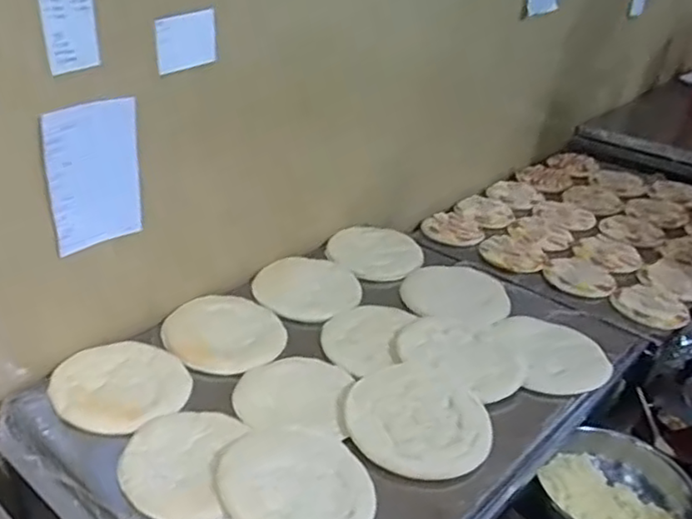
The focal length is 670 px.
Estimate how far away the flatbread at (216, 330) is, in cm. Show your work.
Endpoints: (160, 335), (288, 335)
Physical size: about 22.2 cm
Size in pixels = 288 - 160 = 128 px
Distance = focal length * physical size / size in pixels = 670 * 22.2 / 128 = 116.2 cm
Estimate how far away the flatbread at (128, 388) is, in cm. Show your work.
Endpoints: (47, 388), (192, 388)
Physical size: about 22.7 cm
Size in pixels = 192 - 47 = 145 px
Distance = focal length * physical size / size in pixels = 670 * 22.7 / 145 = 104.9 cm
